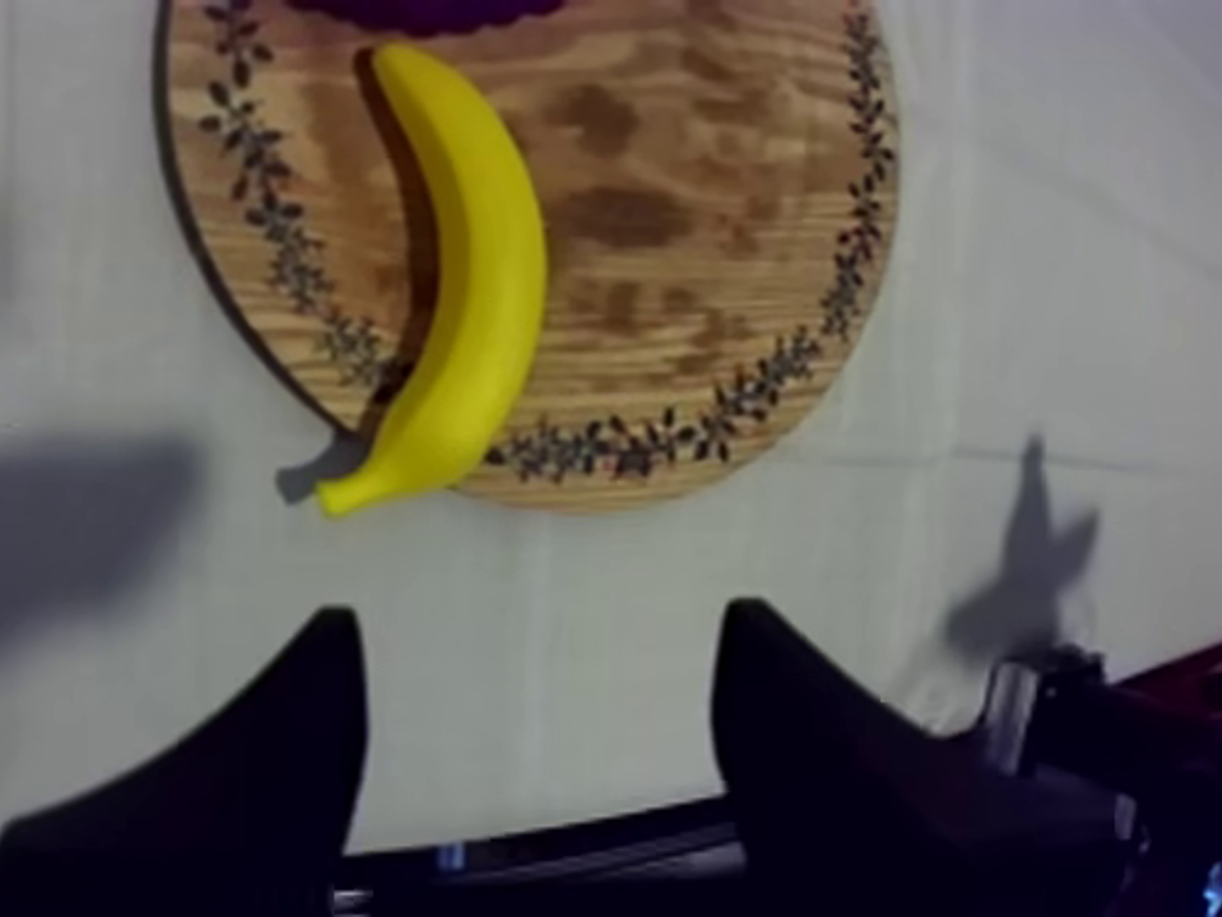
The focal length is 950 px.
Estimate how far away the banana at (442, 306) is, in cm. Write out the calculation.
Real size ≈ 13.9 cm
Endpoints: (418, 491), (472, 84)
Apparent size = √((472 - 418)² + (491 - 84)²) = 411 px
Distance from the camera = focal length · real size / apparent size = 950 · 13.9 / 411 = 32.1 cm
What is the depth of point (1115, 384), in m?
0.557
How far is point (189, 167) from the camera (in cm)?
28.1
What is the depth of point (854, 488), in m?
0.437
